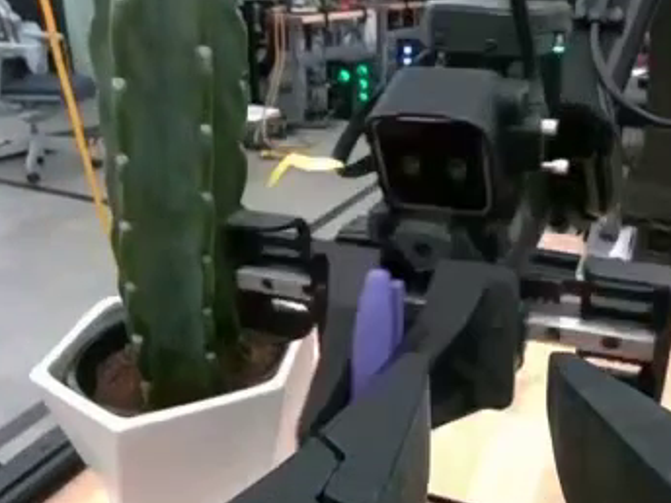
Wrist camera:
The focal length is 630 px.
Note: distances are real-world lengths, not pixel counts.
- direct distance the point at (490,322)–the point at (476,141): 2.5 inches.
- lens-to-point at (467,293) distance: 8.3 inches.
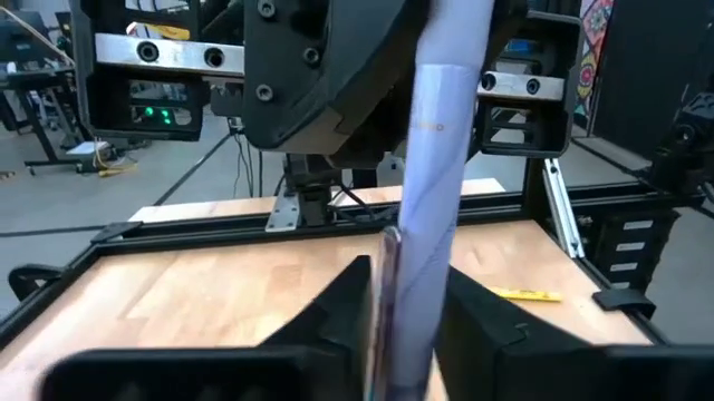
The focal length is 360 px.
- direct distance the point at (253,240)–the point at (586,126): 151.4 inches.
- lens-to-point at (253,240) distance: 23.4 inches.
